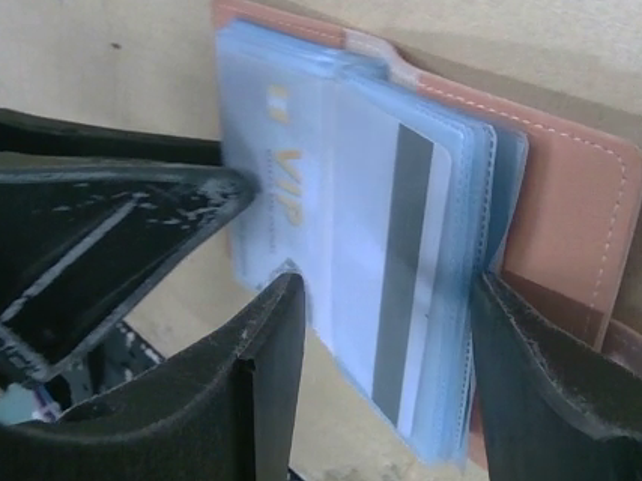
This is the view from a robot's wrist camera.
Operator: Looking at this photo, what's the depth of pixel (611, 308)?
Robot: Approx. 13.4 centimeters.
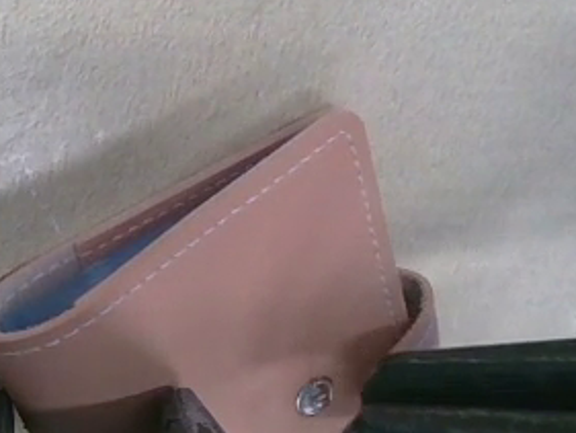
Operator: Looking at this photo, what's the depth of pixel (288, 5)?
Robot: Approx. 15.3 centimeters.
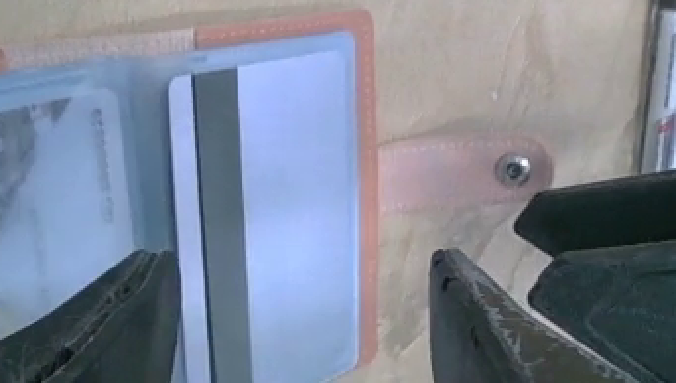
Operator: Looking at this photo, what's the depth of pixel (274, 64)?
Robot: Approx. 19.9 centimeters.
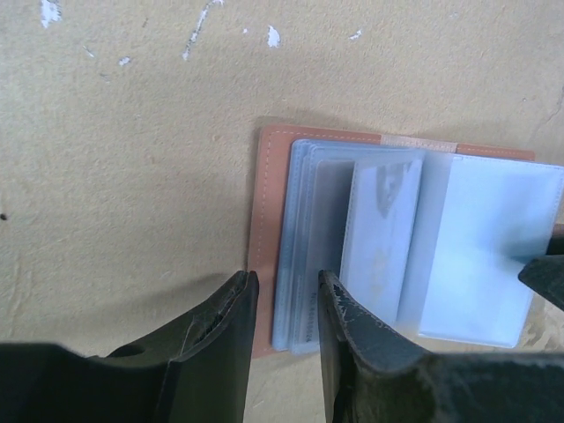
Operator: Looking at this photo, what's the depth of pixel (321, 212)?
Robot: Approx. 15.5 centimeters.
